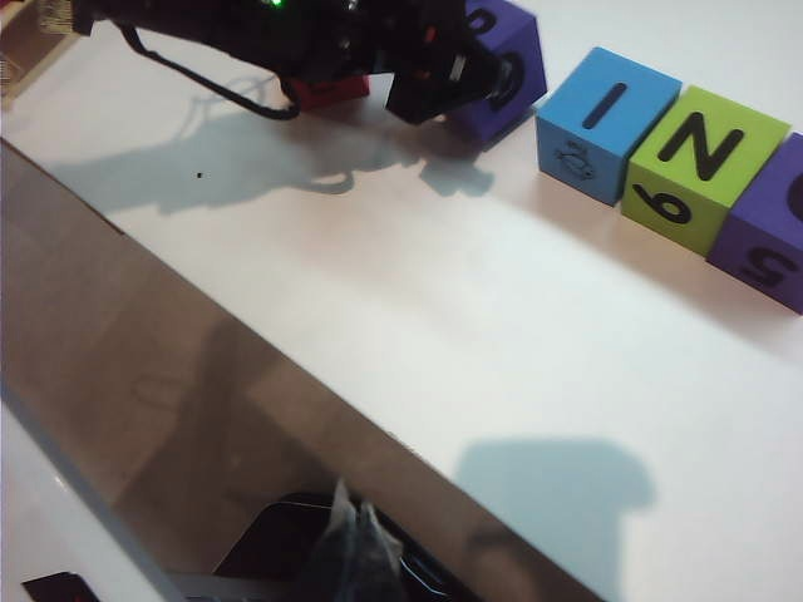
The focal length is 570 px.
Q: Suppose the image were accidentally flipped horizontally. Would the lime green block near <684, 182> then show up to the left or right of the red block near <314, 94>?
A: left
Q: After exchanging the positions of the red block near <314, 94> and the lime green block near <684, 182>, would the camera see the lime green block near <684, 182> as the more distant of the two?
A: yes
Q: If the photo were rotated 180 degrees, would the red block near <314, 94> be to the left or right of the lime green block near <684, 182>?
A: right
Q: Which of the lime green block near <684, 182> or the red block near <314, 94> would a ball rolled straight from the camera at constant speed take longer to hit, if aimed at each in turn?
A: the red block
